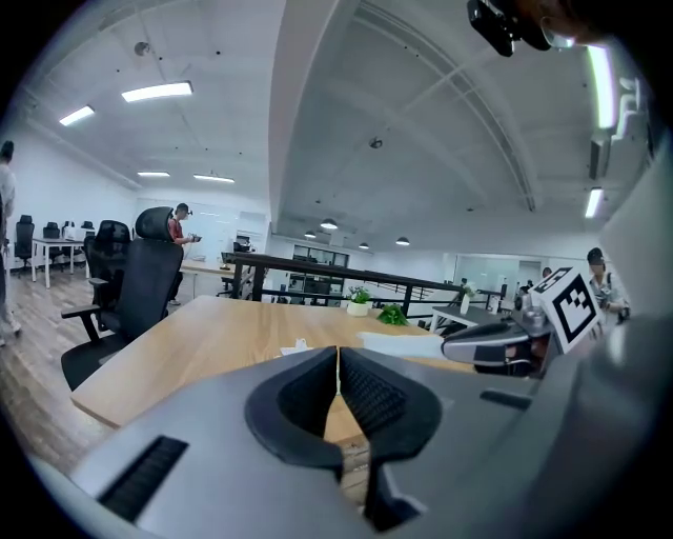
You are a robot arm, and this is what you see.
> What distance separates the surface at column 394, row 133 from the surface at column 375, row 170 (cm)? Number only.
112.1
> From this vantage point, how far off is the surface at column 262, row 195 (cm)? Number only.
462.6
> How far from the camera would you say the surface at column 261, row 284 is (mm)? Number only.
1037
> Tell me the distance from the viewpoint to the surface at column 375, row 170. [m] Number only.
3.309
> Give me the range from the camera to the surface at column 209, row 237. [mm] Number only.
4110
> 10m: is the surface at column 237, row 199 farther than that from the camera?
No
